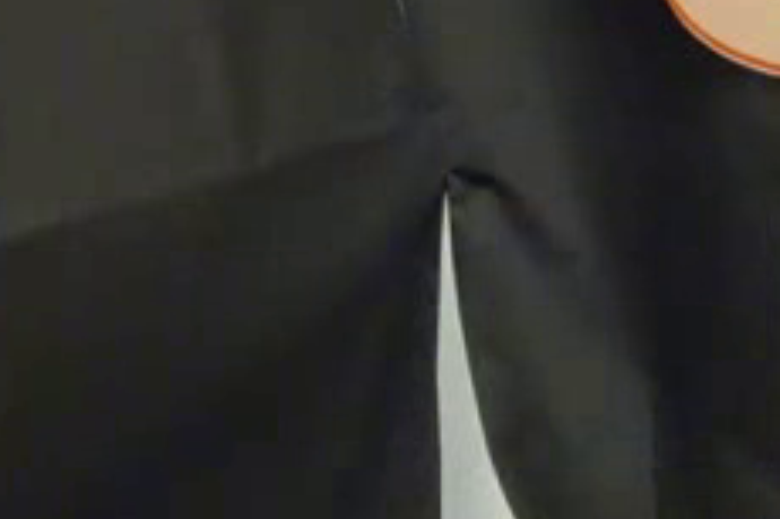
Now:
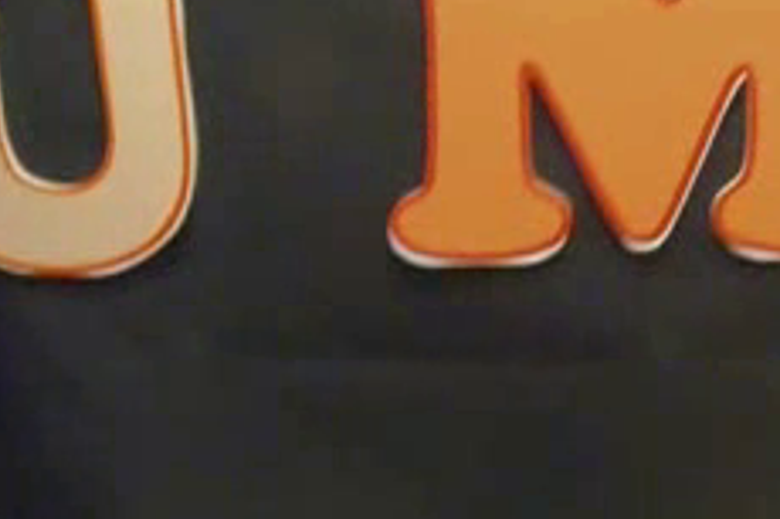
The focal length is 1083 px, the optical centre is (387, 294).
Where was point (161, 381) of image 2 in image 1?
out of view
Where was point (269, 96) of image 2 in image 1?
out of view
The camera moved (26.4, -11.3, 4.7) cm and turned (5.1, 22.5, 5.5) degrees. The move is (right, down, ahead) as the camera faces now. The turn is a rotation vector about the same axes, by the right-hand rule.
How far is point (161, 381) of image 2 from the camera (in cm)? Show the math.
Match in image 1: out of view, so can't triangulate
Depth ≈ 81.6 cm
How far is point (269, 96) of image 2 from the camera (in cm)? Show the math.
Match in image 1: out of view, so can't triangulate
Depth ≈ 73.1 cm
